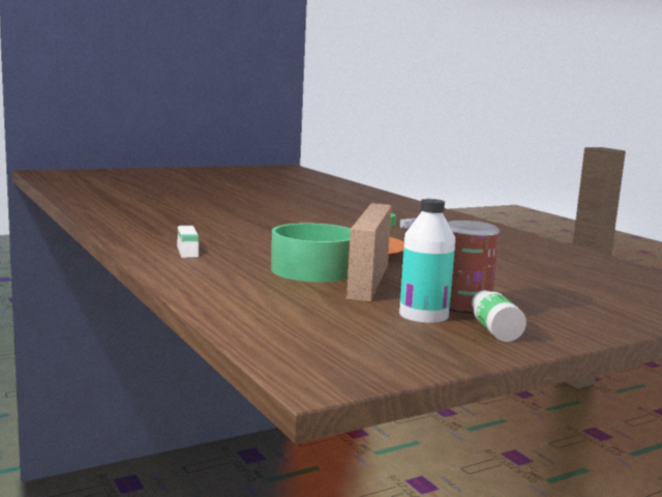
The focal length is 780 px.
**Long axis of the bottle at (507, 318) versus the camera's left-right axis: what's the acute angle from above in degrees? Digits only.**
81

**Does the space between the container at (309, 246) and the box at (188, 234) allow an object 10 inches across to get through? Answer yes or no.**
no

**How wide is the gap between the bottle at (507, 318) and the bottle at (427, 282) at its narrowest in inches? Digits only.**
1

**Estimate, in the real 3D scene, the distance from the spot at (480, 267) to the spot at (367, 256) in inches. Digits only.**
6

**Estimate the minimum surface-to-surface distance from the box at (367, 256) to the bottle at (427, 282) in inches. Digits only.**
2

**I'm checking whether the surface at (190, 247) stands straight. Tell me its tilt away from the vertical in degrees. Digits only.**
0

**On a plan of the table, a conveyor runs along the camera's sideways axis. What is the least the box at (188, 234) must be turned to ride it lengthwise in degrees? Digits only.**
74

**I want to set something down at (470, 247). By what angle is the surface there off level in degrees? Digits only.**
90

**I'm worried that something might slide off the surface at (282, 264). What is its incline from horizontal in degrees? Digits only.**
89

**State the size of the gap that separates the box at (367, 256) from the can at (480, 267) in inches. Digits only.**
3

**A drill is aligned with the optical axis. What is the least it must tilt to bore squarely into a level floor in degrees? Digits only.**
77

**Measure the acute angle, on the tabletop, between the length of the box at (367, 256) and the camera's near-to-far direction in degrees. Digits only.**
10

